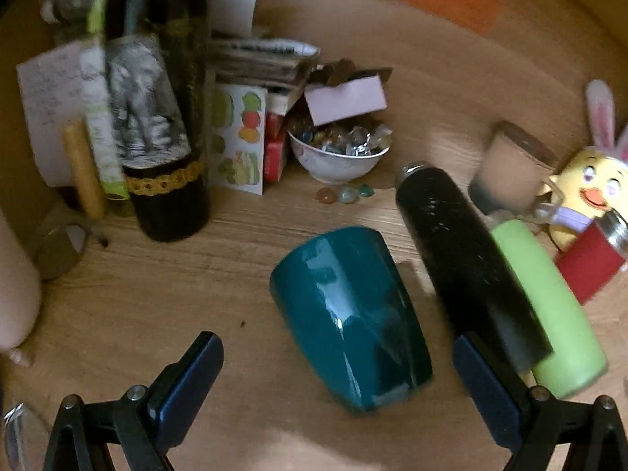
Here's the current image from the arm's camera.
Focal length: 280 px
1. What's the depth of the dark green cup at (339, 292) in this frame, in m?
0.13 metres.
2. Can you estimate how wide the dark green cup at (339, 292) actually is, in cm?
6 centimetres.
